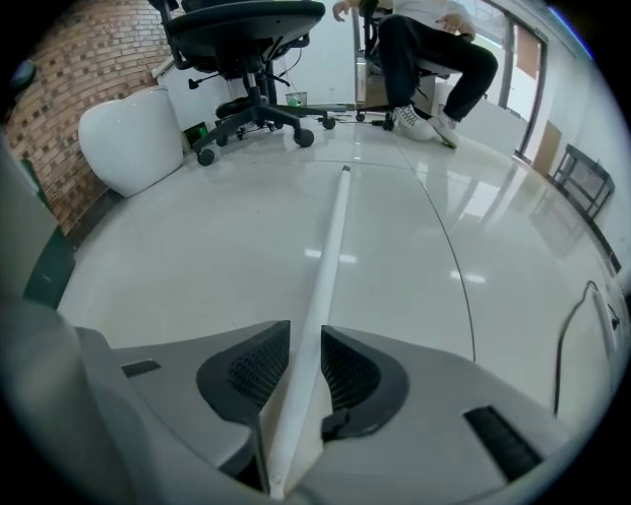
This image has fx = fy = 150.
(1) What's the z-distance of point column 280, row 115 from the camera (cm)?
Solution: Roughly 41.0 cm from the viewpoint.
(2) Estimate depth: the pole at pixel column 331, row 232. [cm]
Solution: The depth is 17.1 cm.
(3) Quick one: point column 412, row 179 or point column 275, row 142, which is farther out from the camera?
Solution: That's point column 275, row 142.
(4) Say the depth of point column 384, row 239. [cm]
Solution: I'd estimate 17.6 cm.
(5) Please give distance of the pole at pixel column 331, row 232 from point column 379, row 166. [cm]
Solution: I get 27.7 cm.
